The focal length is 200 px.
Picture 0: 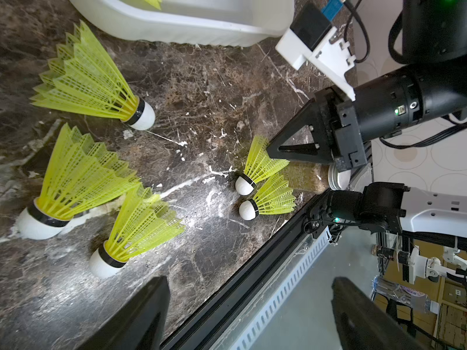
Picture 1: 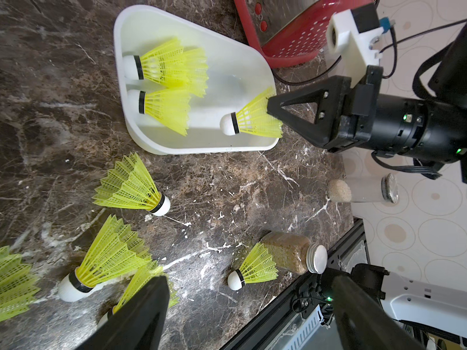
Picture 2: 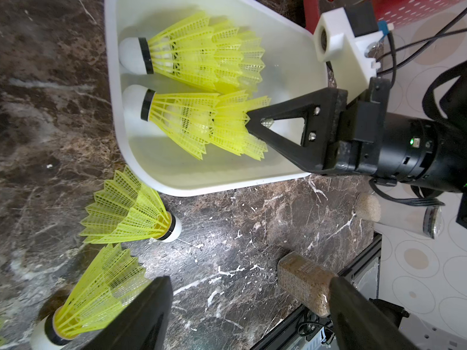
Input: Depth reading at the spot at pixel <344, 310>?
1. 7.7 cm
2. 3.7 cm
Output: 1.
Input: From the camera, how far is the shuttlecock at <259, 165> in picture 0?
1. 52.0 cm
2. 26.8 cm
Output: 2.
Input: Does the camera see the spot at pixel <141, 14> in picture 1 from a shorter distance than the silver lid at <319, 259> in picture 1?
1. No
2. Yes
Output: 2.
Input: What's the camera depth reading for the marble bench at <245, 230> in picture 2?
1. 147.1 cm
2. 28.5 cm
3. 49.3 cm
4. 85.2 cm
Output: 2.
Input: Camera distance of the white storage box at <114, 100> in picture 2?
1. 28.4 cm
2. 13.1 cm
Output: 2.
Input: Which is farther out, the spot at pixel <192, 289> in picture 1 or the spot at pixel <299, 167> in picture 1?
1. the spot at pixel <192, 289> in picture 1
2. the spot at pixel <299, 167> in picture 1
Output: 2.
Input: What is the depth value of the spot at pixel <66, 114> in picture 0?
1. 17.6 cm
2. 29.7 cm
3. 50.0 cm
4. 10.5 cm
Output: 1.
